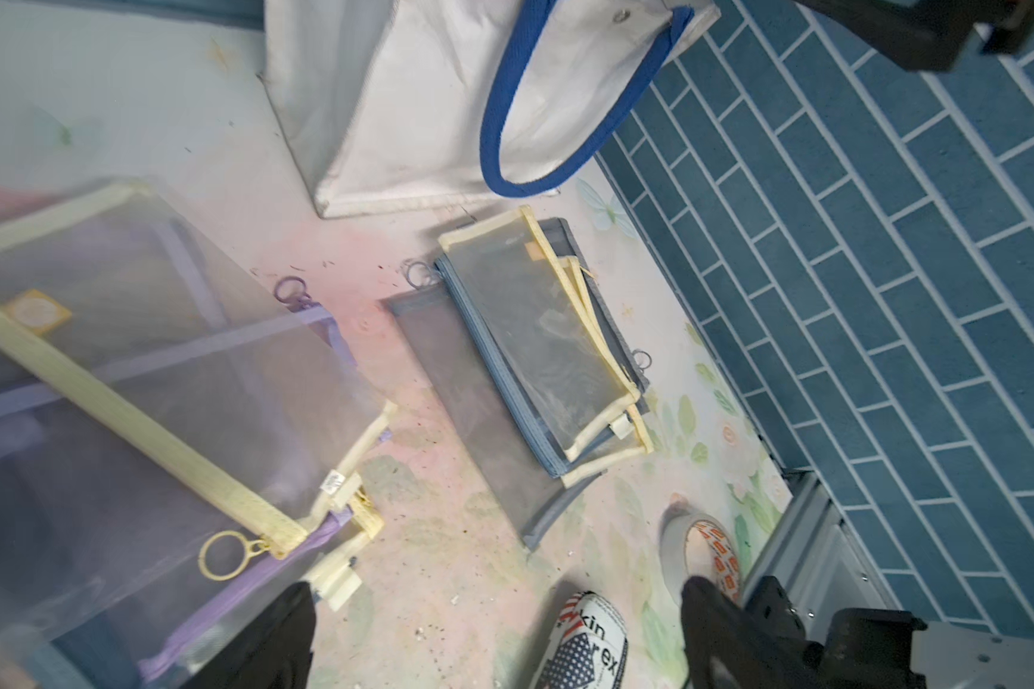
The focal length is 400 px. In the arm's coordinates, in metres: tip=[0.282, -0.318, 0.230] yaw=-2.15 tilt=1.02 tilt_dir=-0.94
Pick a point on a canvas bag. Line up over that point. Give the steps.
Canvas bag: at (409, 61)
Spot straight below the gripper: (338, 575)
Offset right in the image ≈ -0.025 m, after correcting for the viewing angle (in raw pixels, the point is right of the landing spot)
Offset up in the image ≈ 0.286 m
Image right, in the arm's axes = (cos(yaw), sin(yaw)) = (cos(-2.15), sin(-2.15)) = (-0.547, -0.837)
Image up, in the arm's axes = (-sin(yaw), cos(yaw)) = (0.837, -0.547)
Move = offset right × image right + offset up × image up = -0.025 × (-0.547, -0.837) + 0.286 × (0.837, -0.547) = (0.253, -0.136) m
New position = tip + move = (0.282, -0.318) + (0.253, -0.136) = (0.535, -0.454) m
Length of the move = √(0.253² + (-0.136)²) = 0.287 m
Lined up to begin with (within 0.02 m)? 0.287 ≥ 0.02, so no
